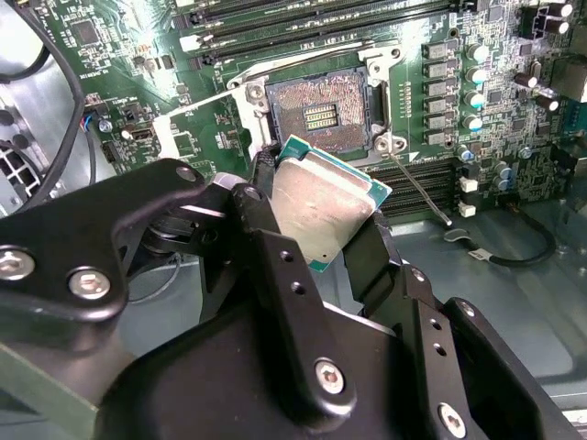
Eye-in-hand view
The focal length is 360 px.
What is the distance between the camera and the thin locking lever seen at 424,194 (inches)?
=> 9.8 in or so.
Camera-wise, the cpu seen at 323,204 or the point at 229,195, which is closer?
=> Going with the point at 229,195.
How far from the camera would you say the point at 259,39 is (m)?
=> Somewhere near 0.199 m.
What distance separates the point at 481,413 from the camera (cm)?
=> The depth is 9.4 cm.
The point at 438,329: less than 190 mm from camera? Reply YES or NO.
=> YES
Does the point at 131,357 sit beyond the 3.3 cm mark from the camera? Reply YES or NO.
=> YES
